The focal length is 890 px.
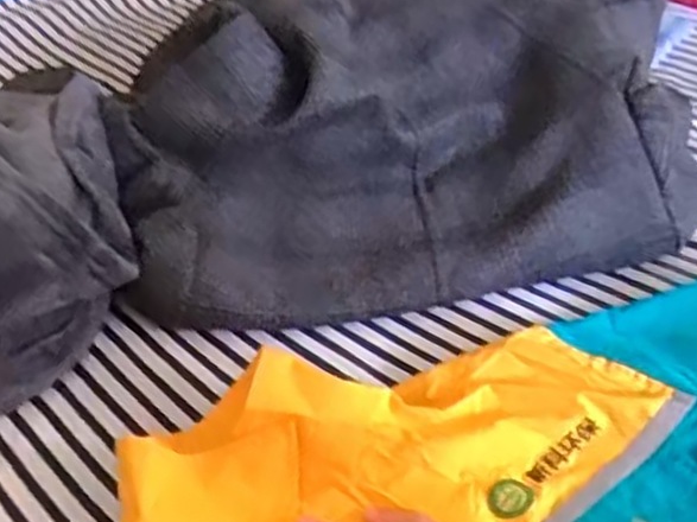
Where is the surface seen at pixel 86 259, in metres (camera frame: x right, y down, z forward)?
(-0.199, -0.001, 0.680)

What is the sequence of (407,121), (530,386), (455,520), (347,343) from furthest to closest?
(407,121) → (347,343) → (530,386) → (455,520)

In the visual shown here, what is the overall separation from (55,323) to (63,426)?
7.7cm

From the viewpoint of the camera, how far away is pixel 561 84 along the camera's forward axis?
2.555ft

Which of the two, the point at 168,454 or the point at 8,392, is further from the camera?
the point at 8,392

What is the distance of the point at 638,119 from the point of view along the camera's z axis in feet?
2.520

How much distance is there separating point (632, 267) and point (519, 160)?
13.2 cm

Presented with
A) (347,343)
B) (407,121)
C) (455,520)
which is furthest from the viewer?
(407,121)

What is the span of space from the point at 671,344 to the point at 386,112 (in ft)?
1.006

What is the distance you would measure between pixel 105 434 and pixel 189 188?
0.725 ft

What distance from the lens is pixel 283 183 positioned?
0.756m

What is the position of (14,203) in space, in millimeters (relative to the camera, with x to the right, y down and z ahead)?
(-249, -43, 670)

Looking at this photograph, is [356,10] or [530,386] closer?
[530,386]

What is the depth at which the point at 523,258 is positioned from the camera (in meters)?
0.731

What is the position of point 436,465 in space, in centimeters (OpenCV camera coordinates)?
(5.9, 13.6, 59.3)

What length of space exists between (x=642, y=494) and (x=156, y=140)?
0.471m

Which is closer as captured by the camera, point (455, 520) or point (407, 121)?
point (455, 520)

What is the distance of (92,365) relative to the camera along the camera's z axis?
705 mm

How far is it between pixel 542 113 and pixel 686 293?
0.665 feet

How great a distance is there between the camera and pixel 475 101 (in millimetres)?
801

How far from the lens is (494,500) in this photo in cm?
57.7

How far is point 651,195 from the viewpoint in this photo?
2.426 feet

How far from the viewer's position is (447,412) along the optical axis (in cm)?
61.5
